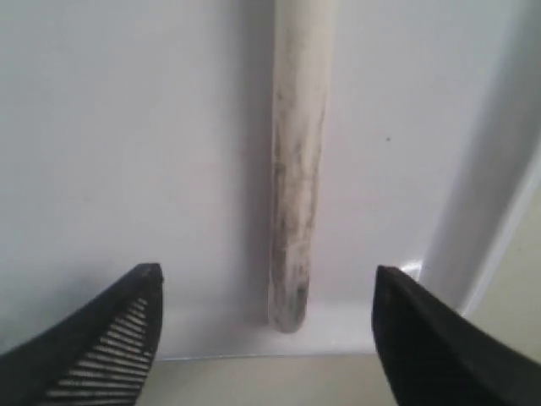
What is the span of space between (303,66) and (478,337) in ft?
0.237

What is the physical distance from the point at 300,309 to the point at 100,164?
0.287 feet

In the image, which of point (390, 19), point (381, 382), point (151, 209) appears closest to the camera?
point (390, 19)

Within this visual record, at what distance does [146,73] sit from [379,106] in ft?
0.216

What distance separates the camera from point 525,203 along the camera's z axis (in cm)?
14.3

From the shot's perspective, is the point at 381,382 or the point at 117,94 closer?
the point at 117,94

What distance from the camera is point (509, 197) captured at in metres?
0.137

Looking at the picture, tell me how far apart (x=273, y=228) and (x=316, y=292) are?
1.60 inches

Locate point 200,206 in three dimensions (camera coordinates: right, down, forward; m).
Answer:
(-0.023, 0.007, 0.138)

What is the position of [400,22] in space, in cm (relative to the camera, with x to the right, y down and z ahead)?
(3.4, -4.2, 10.8)

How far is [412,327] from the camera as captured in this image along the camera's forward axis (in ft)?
0.309

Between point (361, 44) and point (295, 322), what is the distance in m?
0.103

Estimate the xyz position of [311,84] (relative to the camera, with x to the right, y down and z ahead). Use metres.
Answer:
(0.011, -0.026, 0.109)

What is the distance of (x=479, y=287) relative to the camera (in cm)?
16.1

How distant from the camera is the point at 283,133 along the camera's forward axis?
0.386 ft

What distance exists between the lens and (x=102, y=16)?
104 mm

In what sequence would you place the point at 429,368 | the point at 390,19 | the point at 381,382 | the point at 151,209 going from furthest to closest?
the point at 381,382 → the point at 151,209 → the point at 390,19 → the point at 429,368

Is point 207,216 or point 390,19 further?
point 207,216

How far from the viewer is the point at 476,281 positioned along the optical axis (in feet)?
0.519

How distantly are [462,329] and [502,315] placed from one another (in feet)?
0.376

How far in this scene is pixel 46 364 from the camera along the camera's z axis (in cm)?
6.8

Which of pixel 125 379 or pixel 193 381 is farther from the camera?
pixel 193 381

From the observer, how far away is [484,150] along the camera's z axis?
0.429 ft
